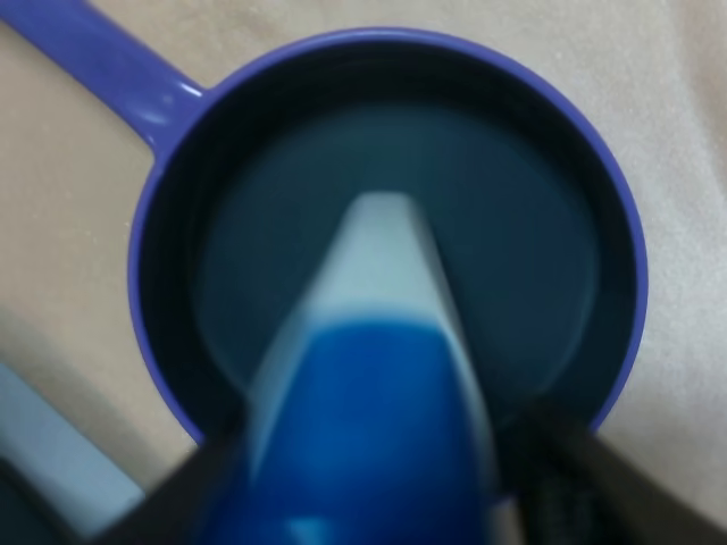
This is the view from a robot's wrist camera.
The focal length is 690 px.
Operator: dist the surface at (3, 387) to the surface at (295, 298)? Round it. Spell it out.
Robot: eleven inches
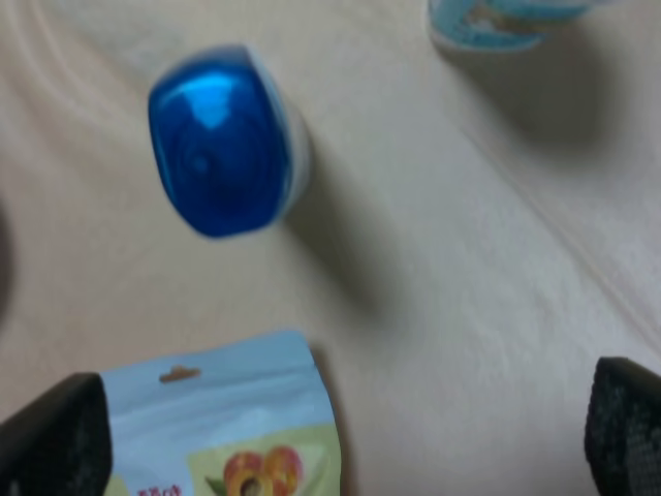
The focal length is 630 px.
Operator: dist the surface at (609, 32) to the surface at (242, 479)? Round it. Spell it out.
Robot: eleven inches
